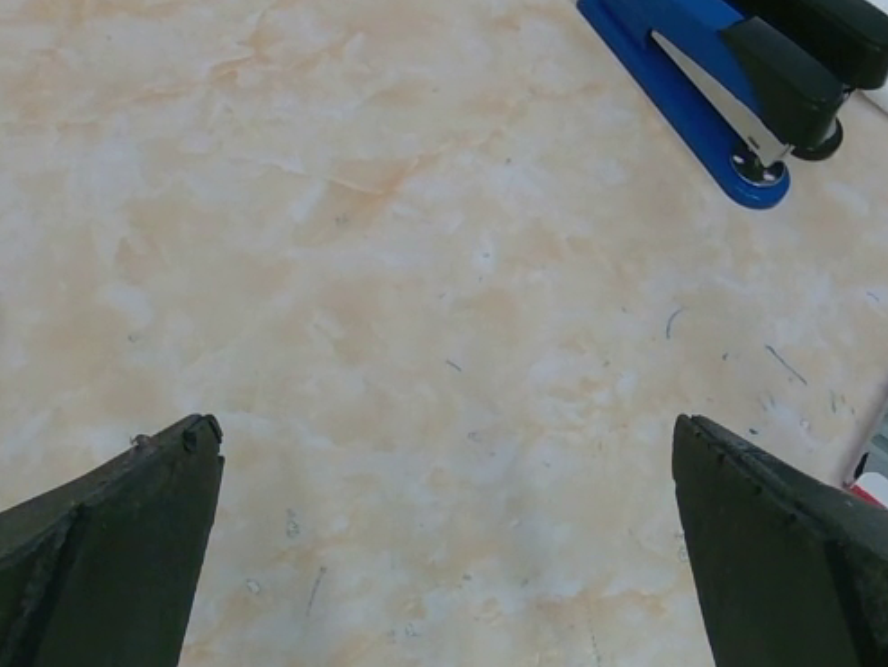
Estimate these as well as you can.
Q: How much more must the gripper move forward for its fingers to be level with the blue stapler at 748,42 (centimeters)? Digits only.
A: 24.7
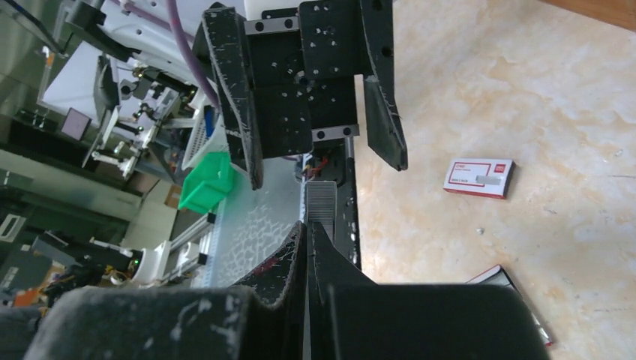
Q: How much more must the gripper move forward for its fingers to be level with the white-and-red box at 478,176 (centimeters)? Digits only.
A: 14.6
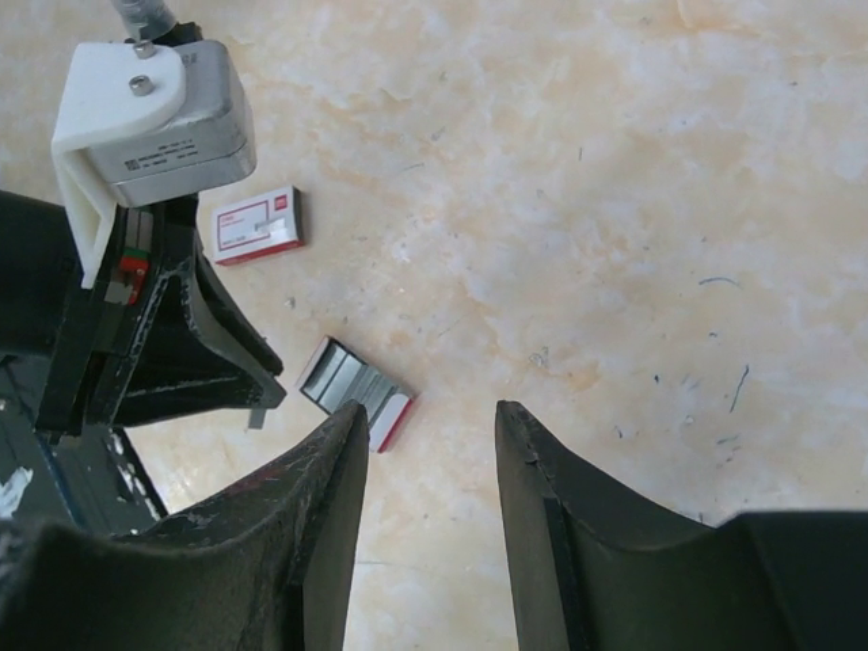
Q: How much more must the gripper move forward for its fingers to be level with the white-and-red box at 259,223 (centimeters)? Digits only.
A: 22.8
